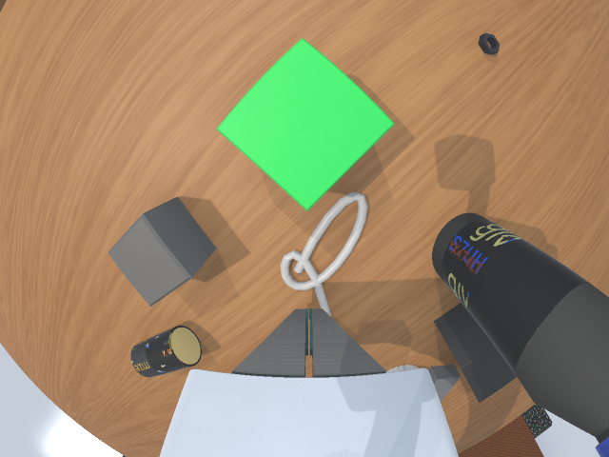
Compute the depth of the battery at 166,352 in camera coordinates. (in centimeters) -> Its depth is about 14.9 cm.
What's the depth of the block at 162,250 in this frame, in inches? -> Approximately 4.4 in.
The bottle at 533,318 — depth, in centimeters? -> I'd say 6.2 cm.
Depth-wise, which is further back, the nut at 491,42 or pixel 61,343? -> Pixel 61,343 is farther.
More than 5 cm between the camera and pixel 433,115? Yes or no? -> yes
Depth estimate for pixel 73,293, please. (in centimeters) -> Maybe 17.7 cm.
